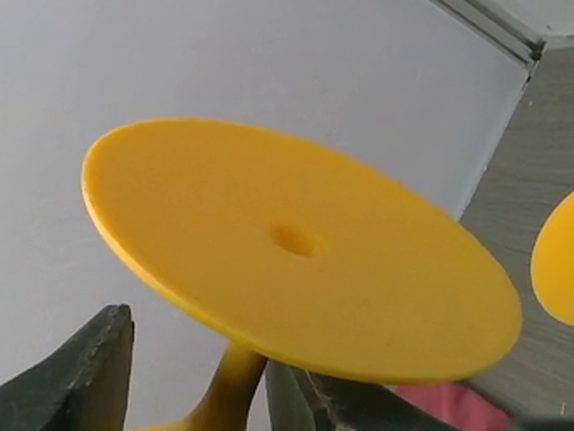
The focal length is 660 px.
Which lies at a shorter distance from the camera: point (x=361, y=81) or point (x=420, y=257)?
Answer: Point (x=420, y=257) is nearer the lens.
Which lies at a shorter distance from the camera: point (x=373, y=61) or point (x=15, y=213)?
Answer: Point (x=15, y=213) is nearer the lens.
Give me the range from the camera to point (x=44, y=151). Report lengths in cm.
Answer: 68.1 cm or so.
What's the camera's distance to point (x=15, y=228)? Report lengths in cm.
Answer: Point (x=15, y=228) sits about 68.1 cm away.
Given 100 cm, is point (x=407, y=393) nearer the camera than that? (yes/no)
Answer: yes
